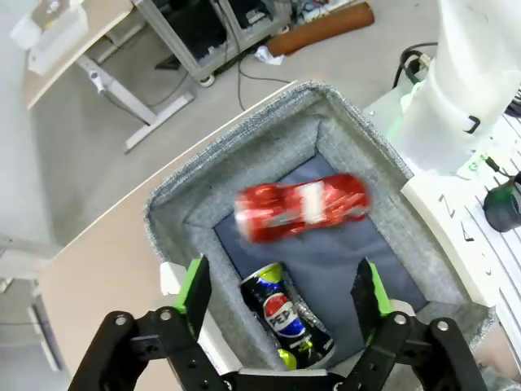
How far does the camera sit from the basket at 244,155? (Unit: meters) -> It's roughly 0.308 m from the lens.
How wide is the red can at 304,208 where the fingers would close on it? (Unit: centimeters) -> 4.6 cm or so.
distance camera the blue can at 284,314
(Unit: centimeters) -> 26.5 cm.
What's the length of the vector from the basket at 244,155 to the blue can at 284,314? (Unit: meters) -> Looks like 0.165 m.
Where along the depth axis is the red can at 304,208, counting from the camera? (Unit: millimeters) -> 274 mm.
